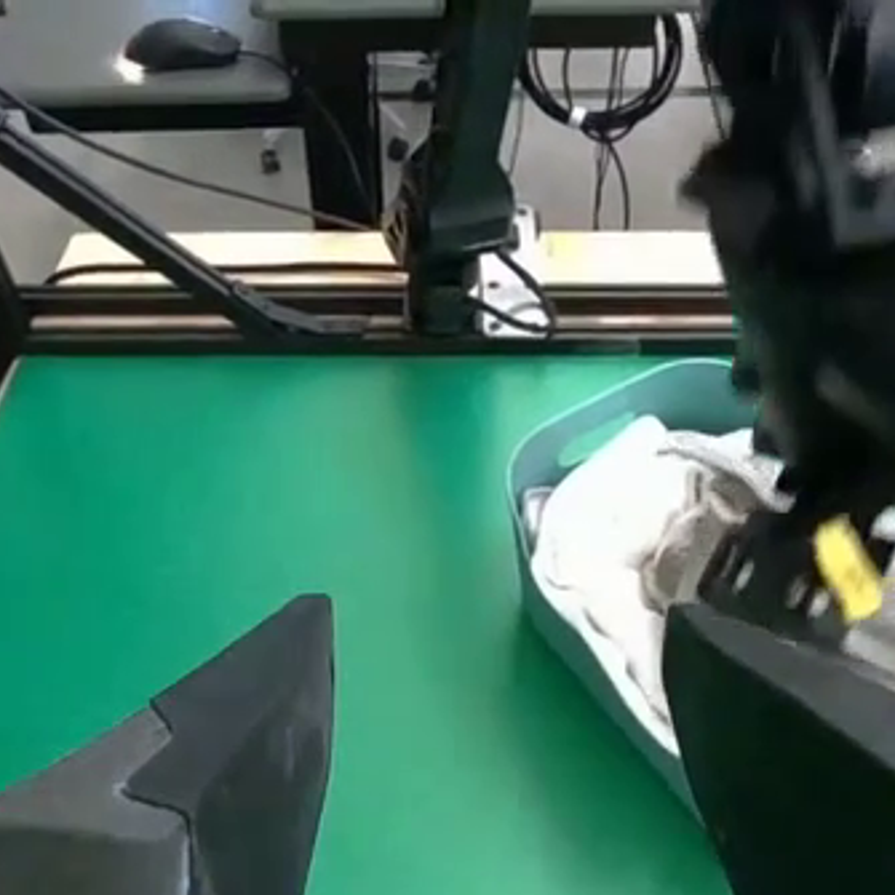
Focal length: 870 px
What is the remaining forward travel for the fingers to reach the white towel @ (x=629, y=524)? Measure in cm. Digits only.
32.0
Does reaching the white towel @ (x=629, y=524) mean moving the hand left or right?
right
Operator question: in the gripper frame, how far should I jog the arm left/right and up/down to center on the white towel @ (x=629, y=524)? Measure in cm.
9.7 to the right / 12.2 down
